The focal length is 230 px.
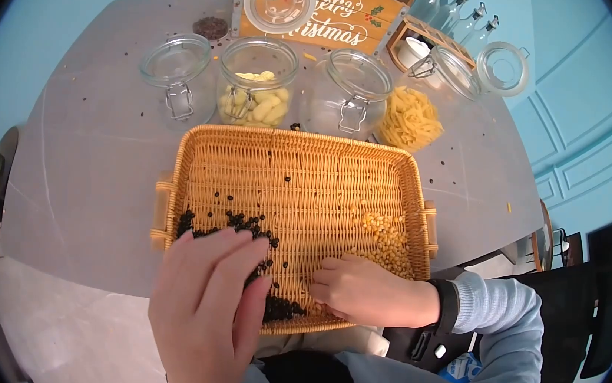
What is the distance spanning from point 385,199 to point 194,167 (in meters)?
0.29

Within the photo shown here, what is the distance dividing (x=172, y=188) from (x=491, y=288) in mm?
388

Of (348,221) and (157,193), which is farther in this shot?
(348,221)

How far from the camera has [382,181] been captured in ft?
1.19

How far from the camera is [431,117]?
0.33 m

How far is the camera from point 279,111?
0.30m

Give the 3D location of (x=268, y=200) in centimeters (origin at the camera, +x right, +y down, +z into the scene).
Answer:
(-5.0, 1.2, 30.2)

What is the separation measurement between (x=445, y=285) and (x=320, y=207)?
19.5 cm

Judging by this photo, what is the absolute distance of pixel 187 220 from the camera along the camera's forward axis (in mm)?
258

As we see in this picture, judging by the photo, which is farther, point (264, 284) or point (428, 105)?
point (428, 105)

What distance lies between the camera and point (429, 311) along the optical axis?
0.18 meters

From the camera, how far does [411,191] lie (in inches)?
13.49

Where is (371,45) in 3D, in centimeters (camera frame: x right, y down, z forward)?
(15.4, -34.5, 44.5)

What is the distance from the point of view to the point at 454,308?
6.76 inches

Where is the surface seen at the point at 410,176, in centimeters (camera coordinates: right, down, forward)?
(17.1, -2.5, 34.7)

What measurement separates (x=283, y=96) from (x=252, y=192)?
143mm

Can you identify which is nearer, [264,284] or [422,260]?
[264,284]

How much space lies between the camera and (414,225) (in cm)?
32.7

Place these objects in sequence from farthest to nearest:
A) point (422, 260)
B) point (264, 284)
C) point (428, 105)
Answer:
point (428, 105)
point (422, 260)
point (264, 284)

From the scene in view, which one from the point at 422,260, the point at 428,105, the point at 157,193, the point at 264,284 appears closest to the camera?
the point at 264,284

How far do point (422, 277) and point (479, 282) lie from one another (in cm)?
10.9

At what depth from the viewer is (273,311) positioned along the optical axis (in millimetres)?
248

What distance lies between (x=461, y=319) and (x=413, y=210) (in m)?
0.20
